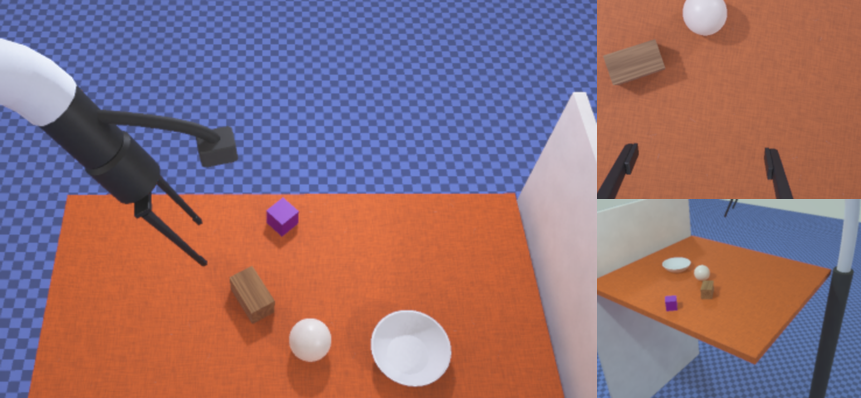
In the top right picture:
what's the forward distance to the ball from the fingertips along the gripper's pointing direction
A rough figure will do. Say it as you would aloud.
twenty-nine centimetres

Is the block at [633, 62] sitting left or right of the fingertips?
left

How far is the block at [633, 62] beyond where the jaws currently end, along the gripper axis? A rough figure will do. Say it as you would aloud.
twenty-six centimetres

